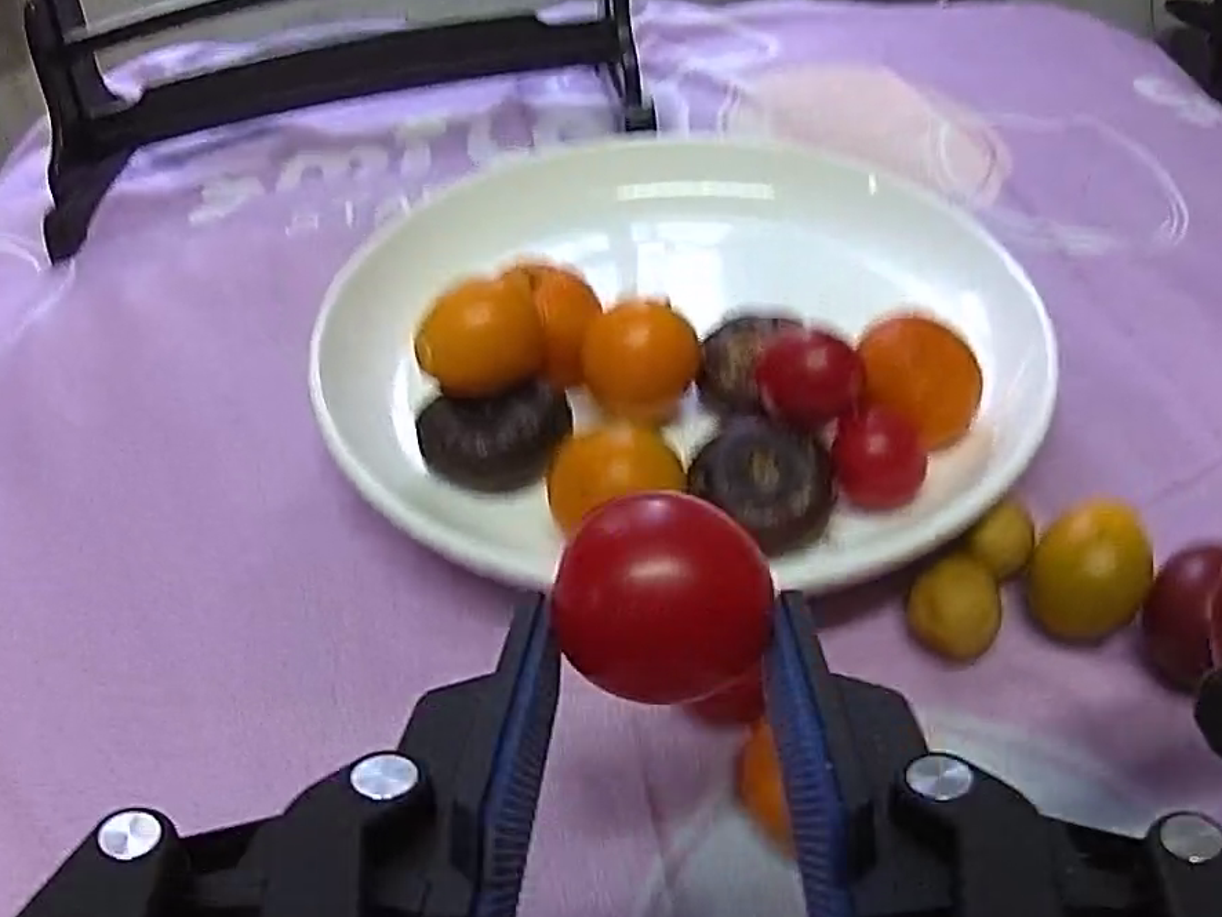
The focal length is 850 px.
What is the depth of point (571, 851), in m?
0.18
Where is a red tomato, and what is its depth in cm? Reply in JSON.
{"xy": [658, 607], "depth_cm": 10.5}
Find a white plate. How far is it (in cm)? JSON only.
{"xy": [720, 226], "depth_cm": 36.3}
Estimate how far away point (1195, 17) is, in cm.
99.7
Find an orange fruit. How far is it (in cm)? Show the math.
Pixel: (919, 370)
Opposite edges: (866, 331), (974, 416)
Size in the image = sqrt((974 - 866)**2 + (416 - 331)**2) = 137 px
True size ~ 4.3 cm
Distance from the camera = focal length * true size / size in the image = 850 * 4.3 / 137 = 26.7 cm
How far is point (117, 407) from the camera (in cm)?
29.0
